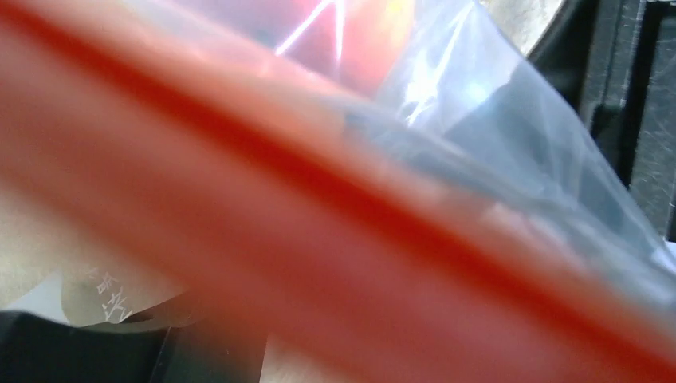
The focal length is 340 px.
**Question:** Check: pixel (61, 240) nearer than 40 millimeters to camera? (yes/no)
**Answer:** No

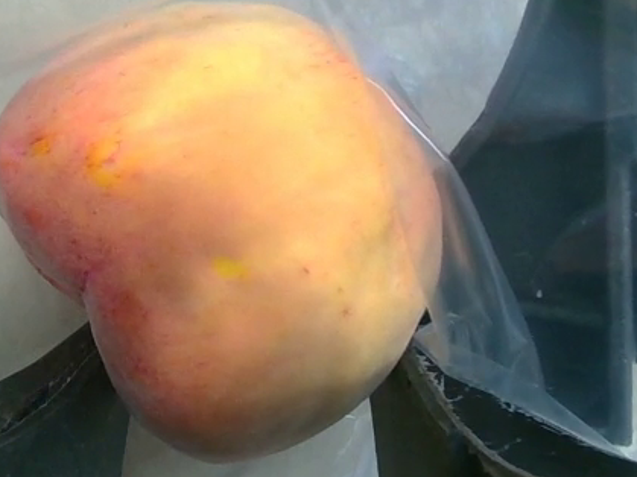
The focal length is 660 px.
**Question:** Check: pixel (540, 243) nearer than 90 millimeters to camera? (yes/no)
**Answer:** No

